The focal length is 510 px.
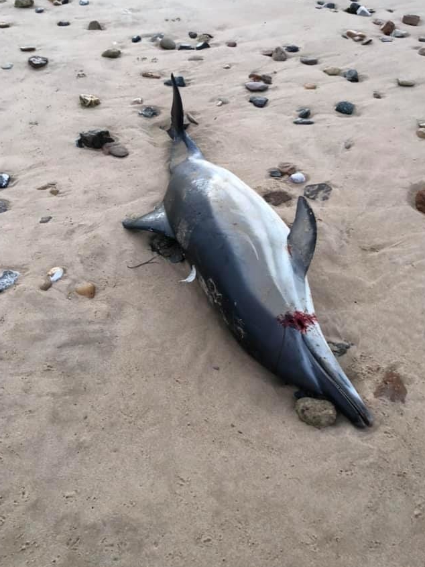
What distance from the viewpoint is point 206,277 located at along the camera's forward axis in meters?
3.22

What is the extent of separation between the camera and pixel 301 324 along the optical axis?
112 inches

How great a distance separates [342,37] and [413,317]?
5193 mm

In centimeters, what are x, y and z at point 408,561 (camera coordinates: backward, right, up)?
(-212, 83, -118)

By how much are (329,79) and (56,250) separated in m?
3.93

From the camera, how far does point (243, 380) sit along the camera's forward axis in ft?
9.52

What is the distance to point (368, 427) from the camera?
2624mm

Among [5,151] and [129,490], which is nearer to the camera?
[129,490]

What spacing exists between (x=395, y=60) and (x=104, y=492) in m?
5.99

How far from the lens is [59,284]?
3.48 m

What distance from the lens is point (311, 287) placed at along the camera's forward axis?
343cm

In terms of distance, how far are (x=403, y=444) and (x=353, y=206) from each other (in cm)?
212

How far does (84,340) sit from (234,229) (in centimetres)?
116

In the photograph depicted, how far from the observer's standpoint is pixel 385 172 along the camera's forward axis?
14.4ft

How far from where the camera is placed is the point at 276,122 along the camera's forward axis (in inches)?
206

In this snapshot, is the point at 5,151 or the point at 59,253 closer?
the point at 59,253

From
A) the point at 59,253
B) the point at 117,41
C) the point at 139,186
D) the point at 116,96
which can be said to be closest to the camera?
the point at 59,253

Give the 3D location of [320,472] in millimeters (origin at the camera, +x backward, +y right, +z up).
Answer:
(-2444, 523, -914)

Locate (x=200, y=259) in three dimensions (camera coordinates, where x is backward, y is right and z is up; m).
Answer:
(-3.28, -0.07, 0.15)

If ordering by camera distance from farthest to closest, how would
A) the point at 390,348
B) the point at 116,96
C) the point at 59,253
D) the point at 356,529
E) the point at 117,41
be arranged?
the point at 117,41, the point at 116,96, the point at 59,253, the point at 390,348, the point at 356,529

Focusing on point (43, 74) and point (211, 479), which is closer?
point (211, 479)

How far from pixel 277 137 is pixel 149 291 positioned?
2.37 meters

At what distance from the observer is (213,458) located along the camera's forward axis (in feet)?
8.31
